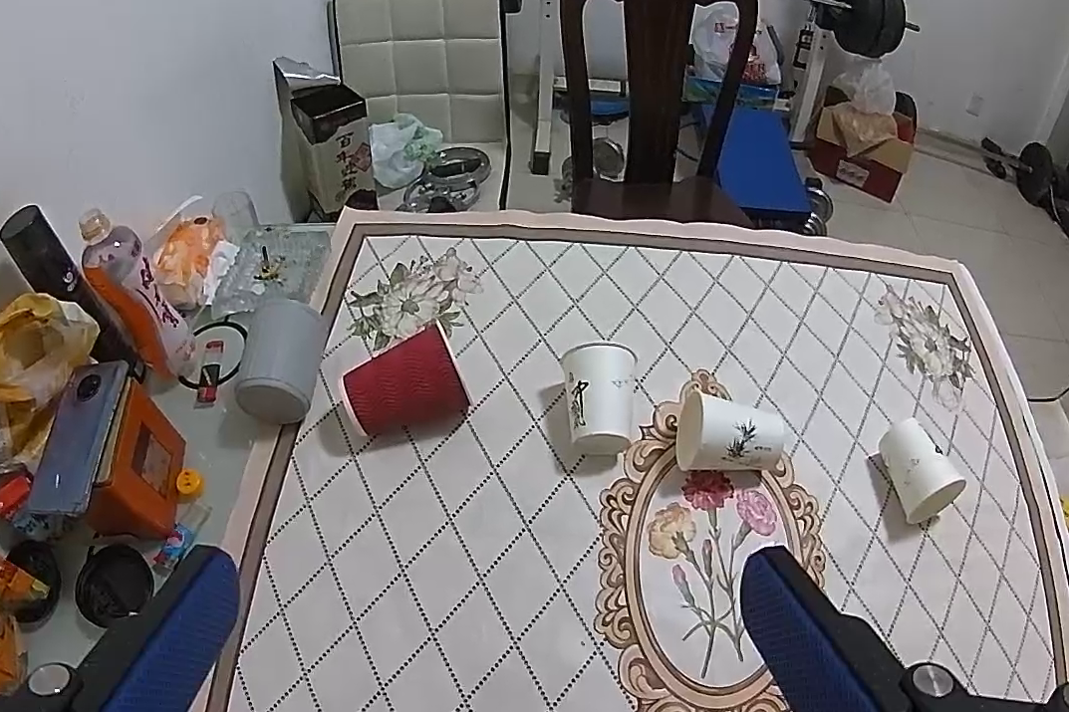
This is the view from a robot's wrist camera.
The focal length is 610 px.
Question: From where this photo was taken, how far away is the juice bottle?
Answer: 20.7 inches

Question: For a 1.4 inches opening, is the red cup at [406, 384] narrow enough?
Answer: No

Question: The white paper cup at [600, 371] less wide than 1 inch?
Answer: No

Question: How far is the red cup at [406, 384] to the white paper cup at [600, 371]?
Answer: 7.0 inches

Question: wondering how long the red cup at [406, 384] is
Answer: 4.6 inches

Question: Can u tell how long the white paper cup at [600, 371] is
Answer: 4.2 inches

